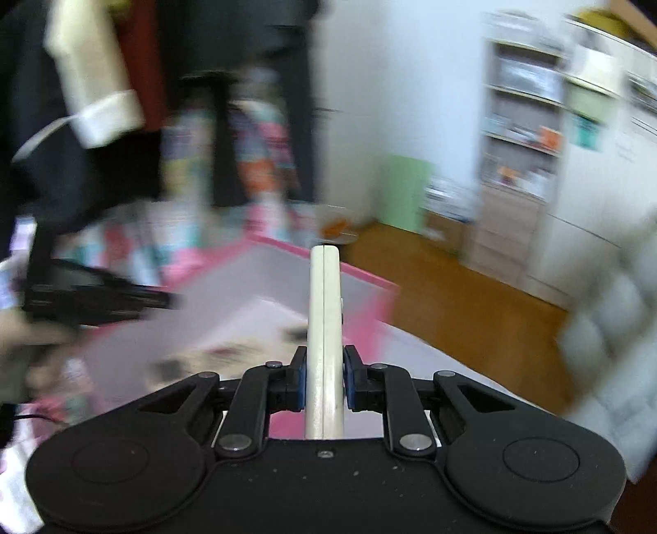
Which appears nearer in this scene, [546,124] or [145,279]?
[145,279]

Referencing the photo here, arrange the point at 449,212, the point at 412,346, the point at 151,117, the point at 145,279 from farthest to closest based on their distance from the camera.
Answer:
the point at 449,212 > the point at 145,279 > the point at 151,117 > the point at 412,346

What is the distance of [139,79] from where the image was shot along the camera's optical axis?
0.455 metres

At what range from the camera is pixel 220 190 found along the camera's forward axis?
922 mm

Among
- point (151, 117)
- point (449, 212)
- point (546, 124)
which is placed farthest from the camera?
point (449, 212)

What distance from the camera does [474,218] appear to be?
1.763 metres

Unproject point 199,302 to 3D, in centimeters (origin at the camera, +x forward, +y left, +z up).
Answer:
(36.8, 16.4, -2.3)

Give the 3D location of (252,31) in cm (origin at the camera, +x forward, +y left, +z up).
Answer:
(66.1, 22.3, 76.0)

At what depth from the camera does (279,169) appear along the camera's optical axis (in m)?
1.064

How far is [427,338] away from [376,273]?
59.7 centimetres

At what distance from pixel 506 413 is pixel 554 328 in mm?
1886

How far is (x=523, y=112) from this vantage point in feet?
4.561

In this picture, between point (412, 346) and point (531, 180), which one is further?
point (531, 180)

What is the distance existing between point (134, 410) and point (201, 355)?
0.282 m

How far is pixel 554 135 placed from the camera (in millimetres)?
1248

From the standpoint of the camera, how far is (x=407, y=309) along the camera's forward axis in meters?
1.597

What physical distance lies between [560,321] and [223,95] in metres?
2.067

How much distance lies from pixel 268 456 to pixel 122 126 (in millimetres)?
569

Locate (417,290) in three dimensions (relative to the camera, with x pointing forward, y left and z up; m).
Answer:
(1.737, -0.526, -0.034)

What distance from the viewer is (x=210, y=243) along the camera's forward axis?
0.942 meters

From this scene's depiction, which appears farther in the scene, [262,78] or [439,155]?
[439,155]

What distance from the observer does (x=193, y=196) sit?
32.39 inches

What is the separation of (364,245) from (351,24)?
157.9cm
